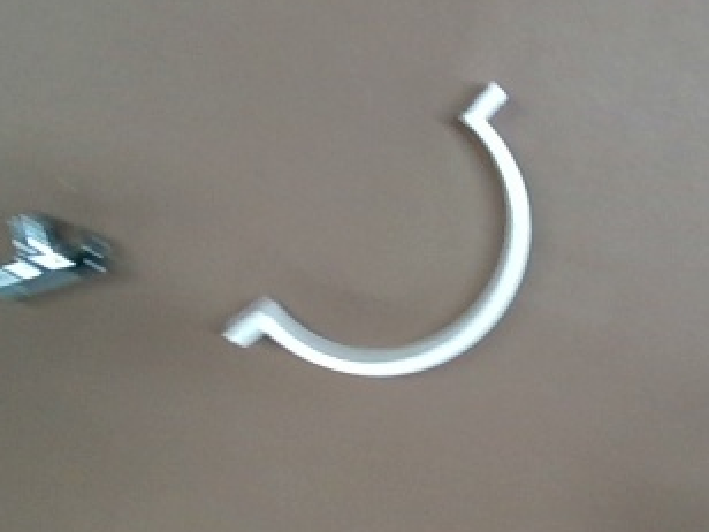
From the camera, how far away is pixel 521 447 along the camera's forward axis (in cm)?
51.4

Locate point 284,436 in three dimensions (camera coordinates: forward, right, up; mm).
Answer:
(513, -38, -95)

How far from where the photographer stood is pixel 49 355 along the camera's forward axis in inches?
19.92

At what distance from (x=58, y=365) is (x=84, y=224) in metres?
0.08

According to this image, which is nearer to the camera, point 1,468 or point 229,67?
point 229,67

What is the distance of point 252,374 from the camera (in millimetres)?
507

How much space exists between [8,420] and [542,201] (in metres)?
0.32

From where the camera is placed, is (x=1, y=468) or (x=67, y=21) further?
(x=1, y=468)

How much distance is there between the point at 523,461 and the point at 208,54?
0.943ft

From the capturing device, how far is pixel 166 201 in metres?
0.49

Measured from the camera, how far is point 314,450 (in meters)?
0.52

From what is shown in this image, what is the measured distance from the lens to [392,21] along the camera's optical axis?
1.548ft

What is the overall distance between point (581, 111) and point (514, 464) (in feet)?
0.68

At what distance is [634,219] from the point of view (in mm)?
490

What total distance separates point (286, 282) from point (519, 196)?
13.5 centimetres

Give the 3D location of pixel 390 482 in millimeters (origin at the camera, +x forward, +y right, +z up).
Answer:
(518, 22, -124)

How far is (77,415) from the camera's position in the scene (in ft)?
1.68

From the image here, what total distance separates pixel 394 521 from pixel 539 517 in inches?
3.36

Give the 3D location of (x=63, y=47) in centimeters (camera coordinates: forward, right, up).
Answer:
(47.7, -14.8, 11.3)

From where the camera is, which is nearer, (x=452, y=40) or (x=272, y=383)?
(x=452, y=40)

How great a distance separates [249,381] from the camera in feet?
1.67
